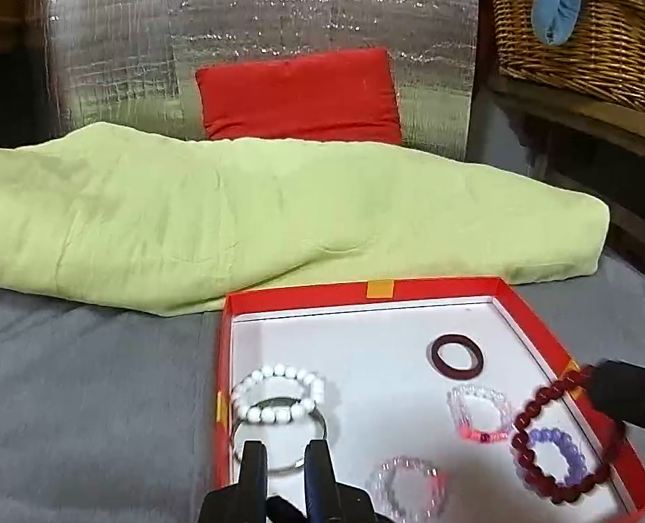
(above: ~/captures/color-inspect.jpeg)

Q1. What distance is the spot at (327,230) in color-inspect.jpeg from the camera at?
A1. ~423 mm.

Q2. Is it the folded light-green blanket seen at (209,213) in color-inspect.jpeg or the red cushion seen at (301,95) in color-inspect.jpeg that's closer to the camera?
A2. The folded light-green blanket.

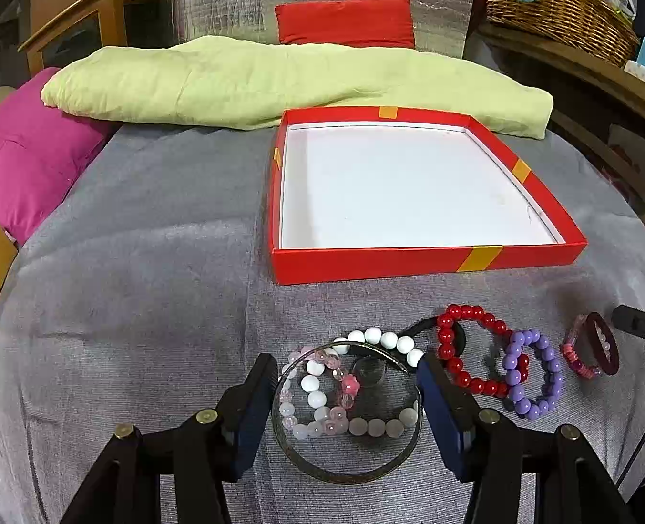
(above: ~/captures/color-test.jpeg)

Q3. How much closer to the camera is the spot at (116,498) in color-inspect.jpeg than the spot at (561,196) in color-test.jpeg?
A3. 83 mm.

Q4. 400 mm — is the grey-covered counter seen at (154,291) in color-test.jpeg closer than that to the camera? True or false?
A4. True.

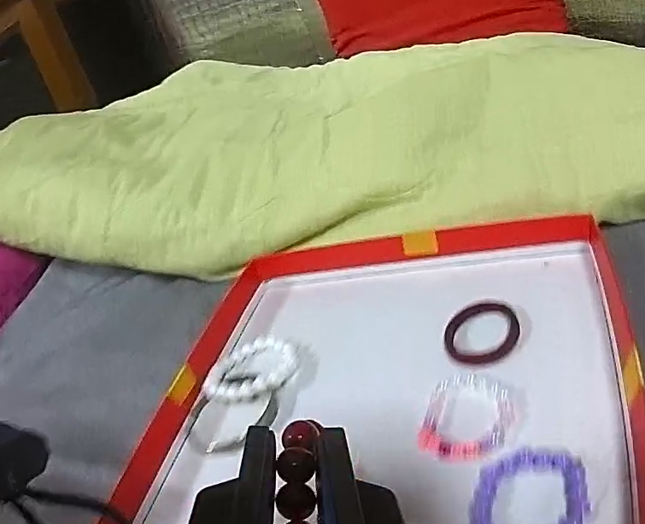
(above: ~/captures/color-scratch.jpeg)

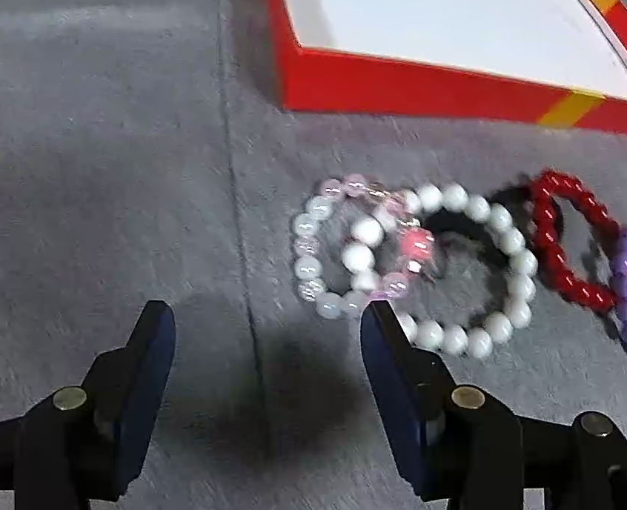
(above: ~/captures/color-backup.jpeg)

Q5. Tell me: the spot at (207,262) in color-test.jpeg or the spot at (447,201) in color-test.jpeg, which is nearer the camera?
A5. The spot at (207,262) in color-test.jpeg.

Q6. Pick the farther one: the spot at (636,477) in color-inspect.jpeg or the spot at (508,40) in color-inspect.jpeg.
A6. The spot at (508,40) in color-inspect.jpeg.

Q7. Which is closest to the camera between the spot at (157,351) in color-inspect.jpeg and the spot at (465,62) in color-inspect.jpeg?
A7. The spot at (157,351) in color-inspect.jpeg.

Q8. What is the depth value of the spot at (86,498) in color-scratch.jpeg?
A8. ~296 mm.

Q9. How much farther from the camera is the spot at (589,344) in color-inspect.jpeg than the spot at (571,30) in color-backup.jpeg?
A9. 123 mm.

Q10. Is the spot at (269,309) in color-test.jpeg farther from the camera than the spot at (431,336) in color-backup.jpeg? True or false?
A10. True.

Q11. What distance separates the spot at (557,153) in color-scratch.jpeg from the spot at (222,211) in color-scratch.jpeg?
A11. ~284 mm.

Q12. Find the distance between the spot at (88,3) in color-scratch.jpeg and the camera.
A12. ~914 mm.

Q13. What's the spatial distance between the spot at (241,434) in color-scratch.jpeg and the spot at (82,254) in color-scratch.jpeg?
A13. ~297 mm.

